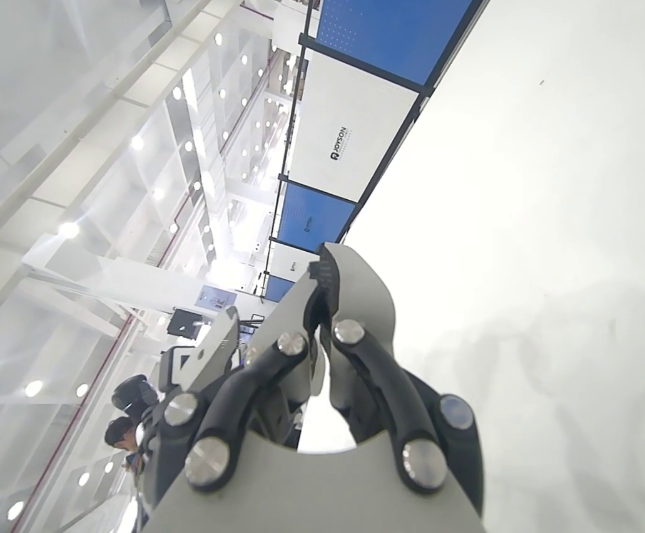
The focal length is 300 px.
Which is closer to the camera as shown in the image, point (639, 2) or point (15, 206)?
point (639, 2)

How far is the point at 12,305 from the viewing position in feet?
12.950

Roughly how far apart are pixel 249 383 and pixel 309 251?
156.56 inches

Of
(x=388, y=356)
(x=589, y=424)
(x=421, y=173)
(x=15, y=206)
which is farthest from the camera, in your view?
(x=15, y=206)

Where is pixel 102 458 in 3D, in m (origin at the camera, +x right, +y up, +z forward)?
(-4.321, -3.802, 5.504)

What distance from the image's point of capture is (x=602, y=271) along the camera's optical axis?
12.2 cm

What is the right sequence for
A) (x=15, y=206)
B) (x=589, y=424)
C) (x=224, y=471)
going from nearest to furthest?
(x=224, y=471), (x=589, y=424), (x=15, y=206)

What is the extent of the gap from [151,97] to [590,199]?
19.472 feet

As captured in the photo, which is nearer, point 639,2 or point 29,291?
point 639,2

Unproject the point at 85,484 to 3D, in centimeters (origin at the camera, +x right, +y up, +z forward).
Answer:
(-462.3, -426.5, 543.2)

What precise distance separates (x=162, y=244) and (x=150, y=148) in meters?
2.001

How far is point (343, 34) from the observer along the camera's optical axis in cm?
194.5

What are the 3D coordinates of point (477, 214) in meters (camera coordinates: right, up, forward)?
(0.123, 0.041, 0.221)

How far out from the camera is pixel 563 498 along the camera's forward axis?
0.353 ft

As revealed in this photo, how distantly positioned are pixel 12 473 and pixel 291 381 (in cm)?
746.8

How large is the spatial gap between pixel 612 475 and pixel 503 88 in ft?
0.886

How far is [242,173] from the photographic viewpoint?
6840 millimetres

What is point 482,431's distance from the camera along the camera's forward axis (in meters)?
0.154

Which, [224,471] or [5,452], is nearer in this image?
[224,471]

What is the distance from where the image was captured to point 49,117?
12.957 feet

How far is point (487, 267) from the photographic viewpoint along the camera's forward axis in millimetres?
192

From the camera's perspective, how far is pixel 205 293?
15.850ft

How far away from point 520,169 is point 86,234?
19.617ft
